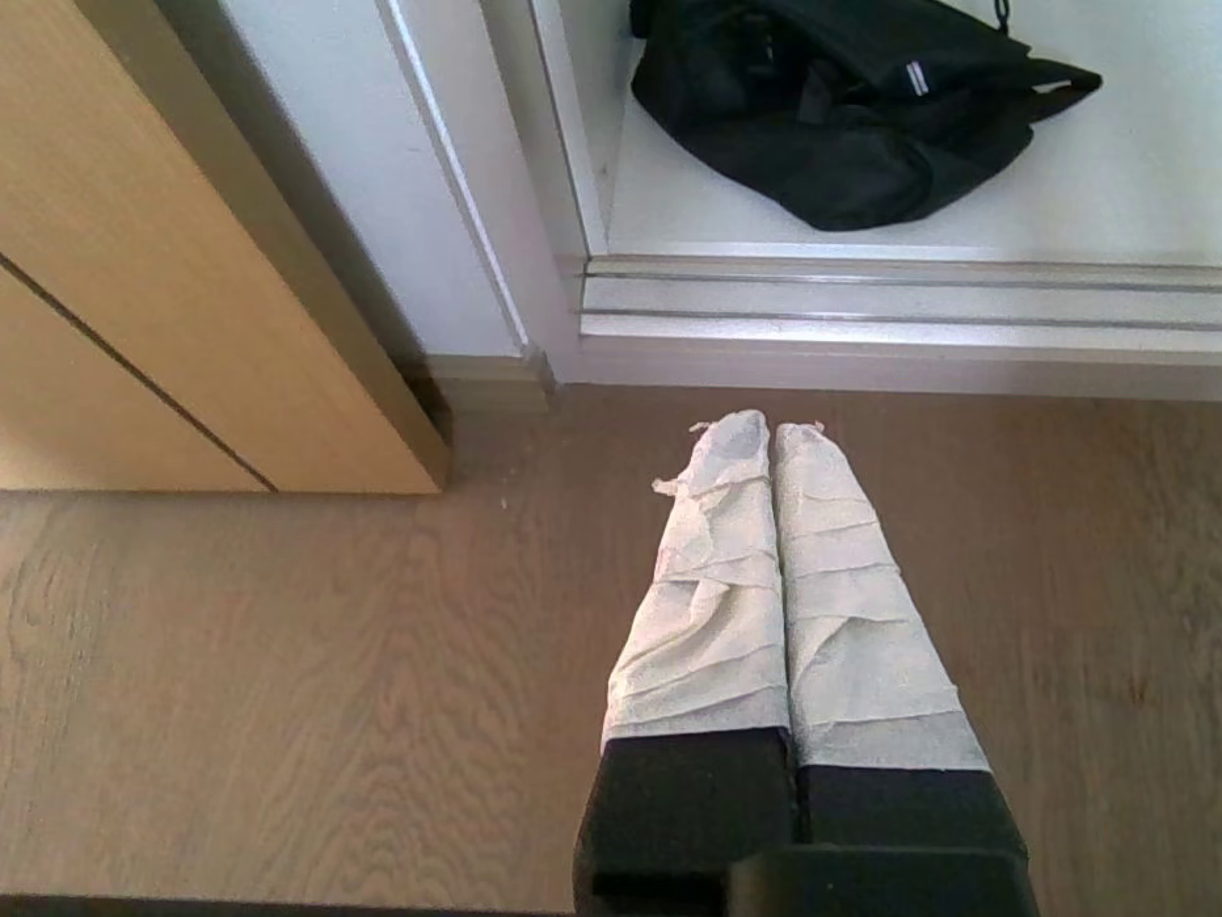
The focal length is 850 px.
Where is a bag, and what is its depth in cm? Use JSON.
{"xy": [847, 105], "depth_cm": 74.2}
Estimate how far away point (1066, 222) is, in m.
0.79
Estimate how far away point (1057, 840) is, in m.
0.65
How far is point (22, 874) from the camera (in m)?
0.69
